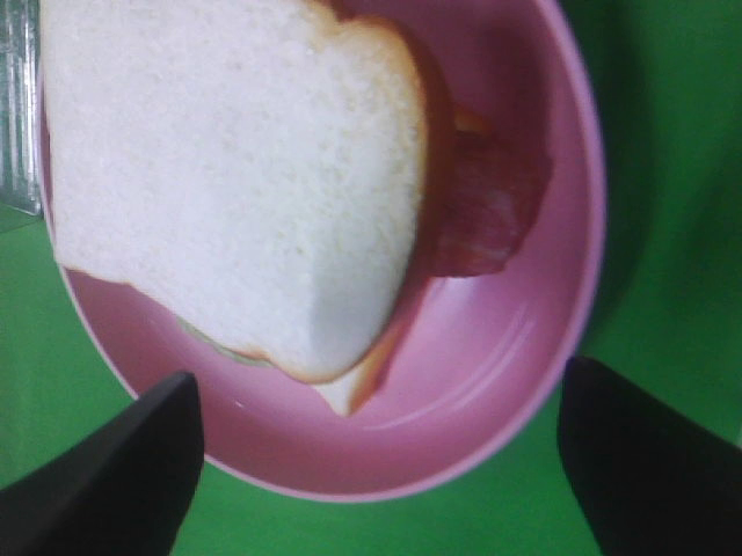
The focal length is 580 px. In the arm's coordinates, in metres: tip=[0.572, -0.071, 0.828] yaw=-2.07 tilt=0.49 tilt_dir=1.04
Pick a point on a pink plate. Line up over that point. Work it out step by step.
Pink plate: pixel (478, 365)
Spot straight below the gripper: (480, 282)
Error right in the image: about 0.004 m
Error up in the image: about -0.025 m
Image right, in the arm's axes = (cos(yaw), sin(yaw)) = (cos(-2.07), sin(-2.07)) = (-0.479, -0.878)
Image up, in the arm's axes = (-sin(yaw), cos(yaw)) = (0.878, -0.479)
Move = error right * image right + error up * image up = 0.004 * (-0.479, -0.878) + (-0.025) * (0.878, -0.479) = (-0.024, 0.008) m
Target = tip + move = (0.572, -0.071) + (-0.024, 0.008) = (0.548, -0.063) m
Distance to move = sqrt((-0.024)^2 + 0.008^2) = 0.025 m
Lined up before the move (within 0.02 m)? 0.025 >= 0.02, so no
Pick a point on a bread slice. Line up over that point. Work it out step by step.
Bread slice: pixel (251, 151)
Spot straight below the gripper: (480, 282)
Error right in the image: about -0.050 m
Error up in the image: about 0.044 m
Image right, in the arm's axes = (cos(yaw), sin(yaw)) = (cos(-2.07), sin(-2.07)) = (-0.479, -0.878)
Image up, in the arm's axes = (-sin(yaw), cos(yaw)) = (0.878, -0.479)
Move = error right * image right + error up * image up = -0.050 * (-0.479, -0.878) + 0.044 * (0.878, -0.479) = (0.063, 0.023) m
Target = tip + move = (0.572, -0.071) + (0.063, 0.023) = (0.635, -0.048) m
Distance to move = sqrt(0.063^2 + 0.023^2) = 0.067 m
Lined up before the move (within 0.02 m)? 0.067 >= 0.02, so no
